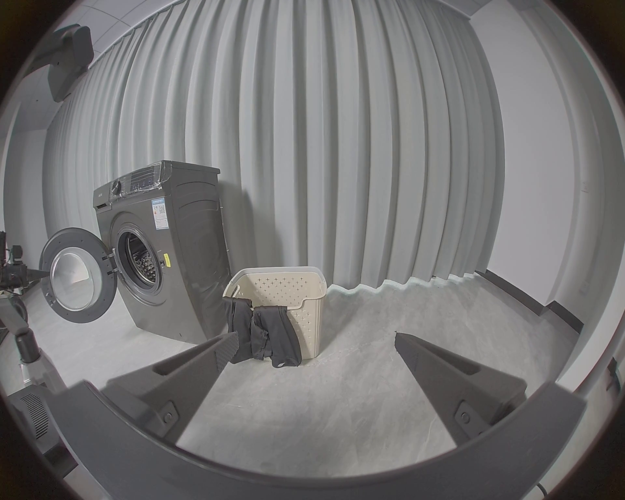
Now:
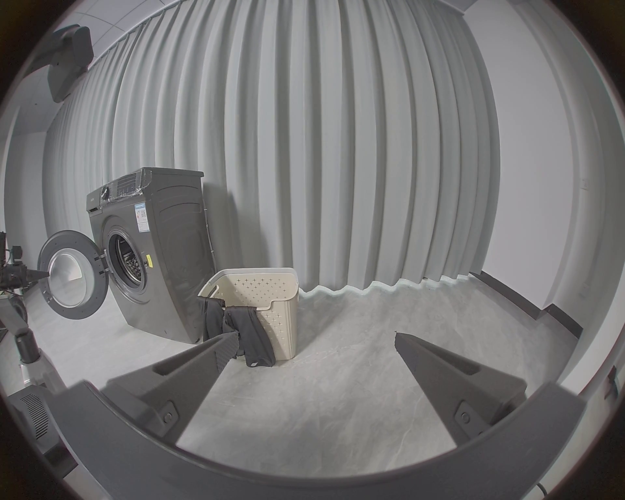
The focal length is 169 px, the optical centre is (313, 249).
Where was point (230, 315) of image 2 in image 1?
[259, 315]
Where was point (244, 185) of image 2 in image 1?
[261, 183]
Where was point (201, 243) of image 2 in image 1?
[217, 241]
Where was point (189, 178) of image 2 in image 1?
[207, 174]
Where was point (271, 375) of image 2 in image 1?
[296, 374]
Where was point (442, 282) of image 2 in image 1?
[450, 280]
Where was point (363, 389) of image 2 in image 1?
[388, 383]
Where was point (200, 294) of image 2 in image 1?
[225, 294]
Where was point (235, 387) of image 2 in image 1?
[261, 389]
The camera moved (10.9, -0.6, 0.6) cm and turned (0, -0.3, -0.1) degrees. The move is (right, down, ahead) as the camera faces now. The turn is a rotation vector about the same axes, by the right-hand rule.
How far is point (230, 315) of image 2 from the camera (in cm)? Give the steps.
Same point in image 1: (259, 315)
Lens distortion: too large to triangulate
Depth ≈ 52.7 cm
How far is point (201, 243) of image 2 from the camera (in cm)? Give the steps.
Same point in image 1: (217, 241)
Lens distortion: too large to triangulate
Depth ≈ 81.4 cm
